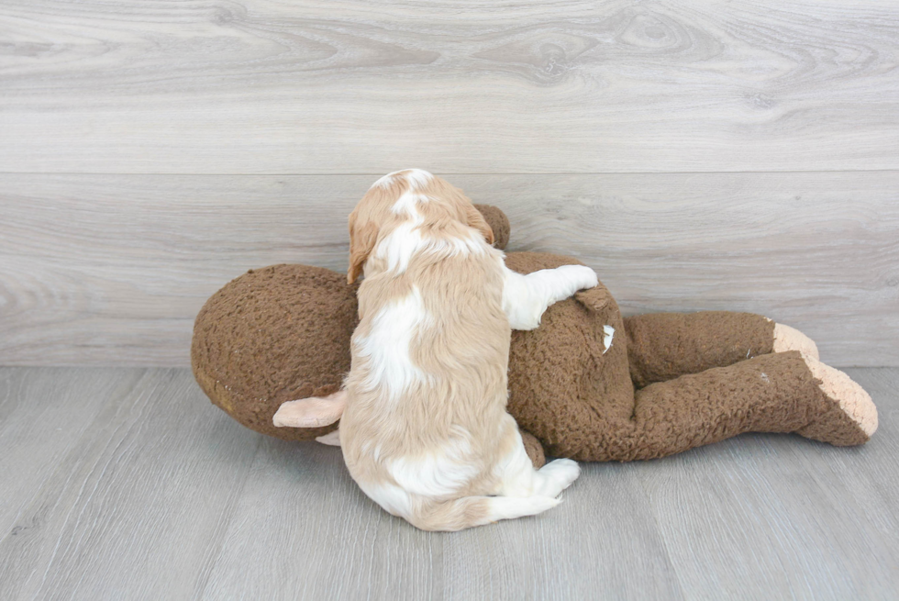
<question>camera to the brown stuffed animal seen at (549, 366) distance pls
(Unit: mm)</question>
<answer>The brown stuffed animal seen at (549, 366) sits about 657 millimetres away.</answer>
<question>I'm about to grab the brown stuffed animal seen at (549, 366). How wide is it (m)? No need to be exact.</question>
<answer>That'd be about 0.17 metres.</answer>
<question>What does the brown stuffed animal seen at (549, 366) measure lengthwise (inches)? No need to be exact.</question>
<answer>It comes to about 21 inches.</answer>
